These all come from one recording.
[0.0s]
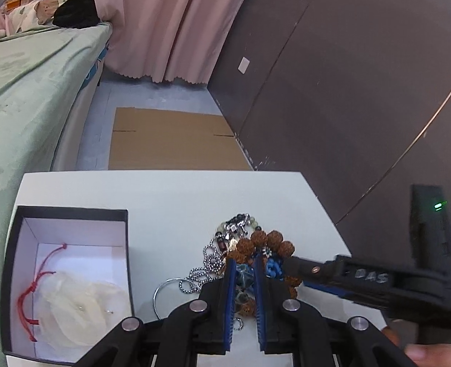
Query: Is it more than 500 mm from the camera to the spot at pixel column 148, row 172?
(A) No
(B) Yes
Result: A
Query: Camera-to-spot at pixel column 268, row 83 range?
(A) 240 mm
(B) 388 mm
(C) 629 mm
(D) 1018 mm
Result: D
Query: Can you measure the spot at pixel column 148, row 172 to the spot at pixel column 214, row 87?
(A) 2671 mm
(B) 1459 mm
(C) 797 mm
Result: B
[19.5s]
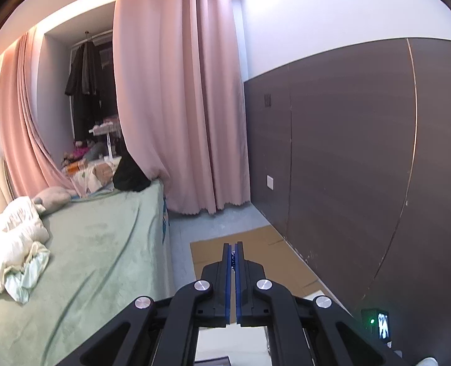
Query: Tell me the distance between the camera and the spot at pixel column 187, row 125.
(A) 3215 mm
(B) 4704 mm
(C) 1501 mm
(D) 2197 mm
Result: C
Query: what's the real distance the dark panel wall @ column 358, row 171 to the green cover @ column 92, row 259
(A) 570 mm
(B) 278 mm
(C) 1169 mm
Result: C
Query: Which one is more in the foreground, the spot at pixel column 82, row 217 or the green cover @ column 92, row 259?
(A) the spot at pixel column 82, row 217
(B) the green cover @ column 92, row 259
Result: B
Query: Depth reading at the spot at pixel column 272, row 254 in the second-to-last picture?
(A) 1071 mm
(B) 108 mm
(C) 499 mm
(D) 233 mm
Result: D
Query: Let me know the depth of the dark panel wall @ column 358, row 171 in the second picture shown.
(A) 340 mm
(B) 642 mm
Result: B
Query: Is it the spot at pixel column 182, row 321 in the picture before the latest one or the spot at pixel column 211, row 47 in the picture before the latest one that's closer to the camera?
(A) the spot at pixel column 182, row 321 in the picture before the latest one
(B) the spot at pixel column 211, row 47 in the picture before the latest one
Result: A
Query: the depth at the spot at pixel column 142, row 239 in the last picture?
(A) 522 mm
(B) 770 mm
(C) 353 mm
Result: B
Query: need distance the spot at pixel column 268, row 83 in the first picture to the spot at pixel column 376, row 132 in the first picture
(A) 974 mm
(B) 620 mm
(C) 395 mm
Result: B
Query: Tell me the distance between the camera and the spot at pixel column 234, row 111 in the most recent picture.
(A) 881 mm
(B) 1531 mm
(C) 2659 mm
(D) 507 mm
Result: B
